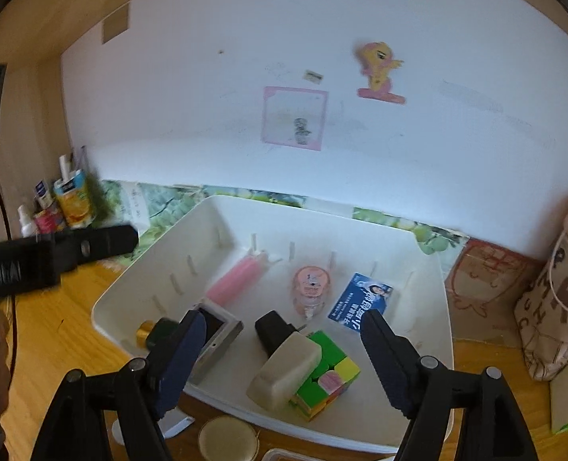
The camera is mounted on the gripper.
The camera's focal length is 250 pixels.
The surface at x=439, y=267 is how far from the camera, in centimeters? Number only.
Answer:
22.3
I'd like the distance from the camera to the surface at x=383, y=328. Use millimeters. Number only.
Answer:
88
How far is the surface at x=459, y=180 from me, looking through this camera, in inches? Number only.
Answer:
8.8
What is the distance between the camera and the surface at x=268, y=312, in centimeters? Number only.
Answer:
28.2
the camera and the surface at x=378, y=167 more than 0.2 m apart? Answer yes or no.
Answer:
yes
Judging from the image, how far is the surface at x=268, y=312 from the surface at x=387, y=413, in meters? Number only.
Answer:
0.179
